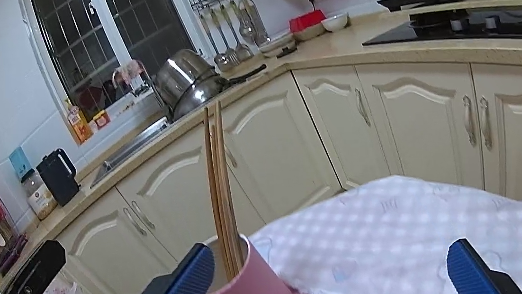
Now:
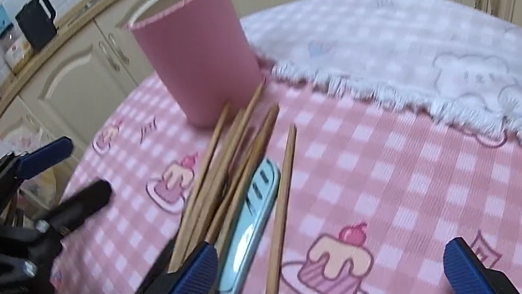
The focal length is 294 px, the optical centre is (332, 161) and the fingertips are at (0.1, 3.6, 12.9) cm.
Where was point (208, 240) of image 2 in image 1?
out of view
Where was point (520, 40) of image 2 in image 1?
[511, 215]
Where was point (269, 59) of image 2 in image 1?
[302, 290]
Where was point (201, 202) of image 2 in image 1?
out of view
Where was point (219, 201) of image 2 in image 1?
out of view
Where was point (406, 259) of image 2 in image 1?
out of view
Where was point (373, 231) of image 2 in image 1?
out of view
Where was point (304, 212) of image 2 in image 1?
out of view
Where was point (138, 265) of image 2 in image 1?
out of view
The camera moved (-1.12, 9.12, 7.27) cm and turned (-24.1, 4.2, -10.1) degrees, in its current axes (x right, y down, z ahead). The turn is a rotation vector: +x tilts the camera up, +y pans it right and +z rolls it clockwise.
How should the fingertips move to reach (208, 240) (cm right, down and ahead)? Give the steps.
Match in image 1: out of view, so can't triangulate
Depth by eye ≈ 16.2 cm
Right of the camera ≈ -7.5 cm
Down from the camera ≈ 4.8 cm
Offset = (right, down, depth) - fingertips = (-7.5, 4.8, 16.2) - (0.1, 3.6, 12.9) = (-7.6, 1.2, 3.3) cm
Would the fingertips close on that exact spot? no
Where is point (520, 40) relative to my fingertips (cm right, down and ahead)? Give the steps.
Match in image 1: (511, 215)
Lens distortion: too large to triangulate
Depth by eye ≈ 22.8 cm
Right of the camera ≈ 18.6 cm
Down from the camera ≈ -12.0 cm
Offset = (right, down, depth) - fingertips = (18.6, -12.0, 22.8) - (0.1, 3.6, 12.9) = (18.5, -15.6, 9.9) cm
Would the fingertips close on that exact spot? no
